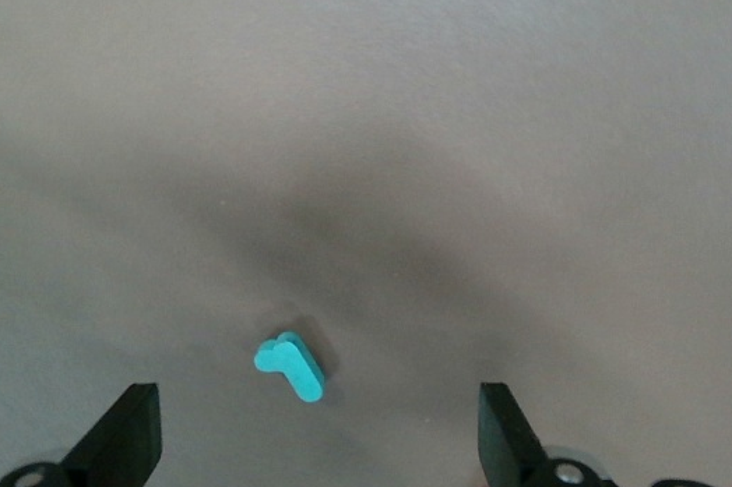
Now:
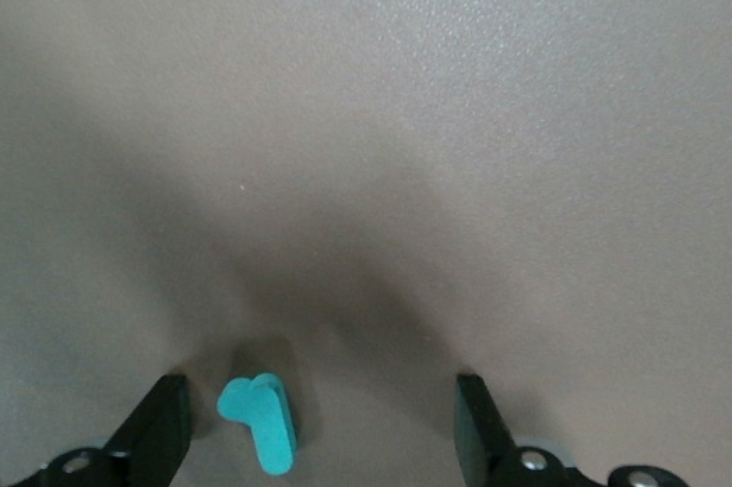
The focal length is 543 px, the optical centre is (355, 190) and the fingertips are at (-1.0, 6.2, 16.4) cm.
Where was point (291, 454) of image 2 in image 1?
[320, 386]
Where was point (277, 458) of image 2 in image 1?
[309, 390]
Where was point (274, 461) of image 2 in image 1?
[308, 392]
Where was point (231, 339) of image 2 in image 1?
[252, 312]
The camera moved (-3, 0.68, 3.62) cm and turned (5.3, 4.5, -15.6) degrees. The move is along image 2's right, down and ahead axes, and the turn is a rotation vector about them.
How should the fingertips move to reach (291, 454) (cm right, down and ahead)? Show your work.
In image 1: (320, 386)
Lens distortion: small
Corrected for the turn = (320, 386) rotated by (-5.3, -4.5, 15.6) degrees = (214, 423)
Parallax in x = 214 − 291 = -77 px
Pixels from centre = 214 − 355 = -141 px
Depth = (focal length × move right − pixels from centre × move ahead) / parallax = (543 × (-3) − (-141) × 3.62) / (-77) = (-1629 − (-510.42)) / (-77) = -1118.58 / (-77) = 14.5 cm
Right of the camera = (x − centre x) × depth / focal length = (291 − 355) × 14.5 / 543 = -1.7 cm
Down from the camera = (y − centre y) × depth / focal length = (454 − 190) × 14.5 / 543 = 7.0 cm
From the fingertips = (right, down, depth) − fingertips = (-1.7, 7.0, 14.5) − (-1.0, 6.2, 16.4) = (-0.7, 0.8, -1.9) cm
Is that point where the fingertips would close? yes
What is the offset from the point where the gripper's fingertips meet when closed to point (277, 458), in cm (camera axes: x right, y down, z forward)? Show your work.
In image 1: (309, 390)
Lens distortion: small
Corrected for the turn = (309, 390) rotated by (-5.3, -4.5, 15.6) degrees = (201, 425)
Parallax in x = 201 − 277 = -76 px
Pixels from centre = 201 − 355 = -154 px
Depth = (focal length × move right − pixels from centre × move ahead) / parallax = (543 × (-3) − (-154) × 3.62) / (-76) = (-1629 − (-557.48)) / (-76) = -1071.52 / (-76) = 14.1 cm
Right of the camera = (x − centre x) × depth / focal length = (277 − 355) × 14.1 / 543 = -2.0 cm
Down from the camera = (y − centre y) × depth / focal length = (458 − 190) × 14.1 / 543 = 7.0 cm
From the fingertips = (right, down, depth) − fingertips = (-2.0, 7.0, 14.1) − (-1.0, 6.2, 16.4) = (-1.0, 0.8, -2.3) cm
Is that point where the fingertips would close? yes
